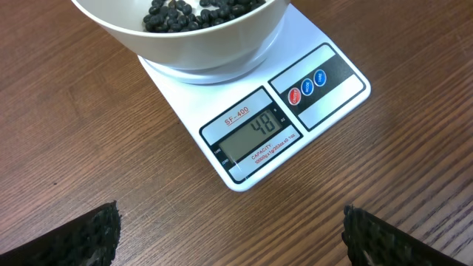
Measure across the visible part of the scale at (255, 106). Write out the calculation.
Real span ≈ 15.0 cm
Edge pixels: (186, 128), (320, 31)
Span in the image = √((320 - 186)² + (128 - 31)²) = 165 px
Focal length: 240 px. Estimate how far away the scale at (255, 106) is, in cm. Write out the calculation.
Distance from the camera = focal length × real span / span in the image = 240 × 15.0 / 165 = 21.8 cm
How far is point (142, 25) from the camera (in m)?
0.210
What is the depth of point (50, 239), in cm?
6.4
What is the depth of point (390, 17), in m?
0.247
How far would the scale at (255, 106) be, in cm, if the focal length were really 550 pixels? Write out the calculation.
Distance from the camera = focal length × real span / span in the image = 550 × 15.0 / 165 = 50.0 cm
